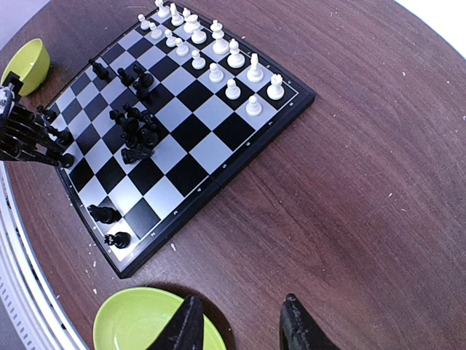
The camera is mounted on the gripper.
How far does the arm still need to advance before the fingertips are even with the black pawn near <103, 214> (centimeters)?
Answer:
Around 12.3 centimeters
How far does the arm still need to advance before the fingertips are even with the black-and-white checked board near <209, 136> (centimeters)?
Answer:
Around 17.7 centimeters
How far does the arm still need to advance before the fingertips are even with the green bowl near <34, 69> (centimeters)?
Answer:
Around 26.0 centimeters
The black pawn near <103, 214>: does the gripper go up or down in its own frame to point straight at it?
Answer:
Down
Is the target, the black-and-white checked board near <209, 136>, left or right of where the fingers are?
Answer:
Left
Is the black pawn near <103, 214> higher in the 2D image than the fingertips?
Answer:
Yes
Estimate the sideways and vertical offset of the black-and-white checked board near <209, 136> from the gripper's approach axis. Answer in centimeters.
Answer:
Left 3.0 centimeters, then up 2.2 centimeters
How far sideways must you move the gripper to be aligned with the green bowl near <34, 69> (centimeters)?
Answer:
Left 32.8 centimeters
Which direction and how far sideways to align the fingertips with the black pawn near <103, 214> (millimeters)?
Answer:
Left 136 millimeters
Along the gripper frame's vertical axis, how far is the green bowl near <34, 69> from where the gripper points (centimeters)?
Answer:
Up 12.7 centimeters
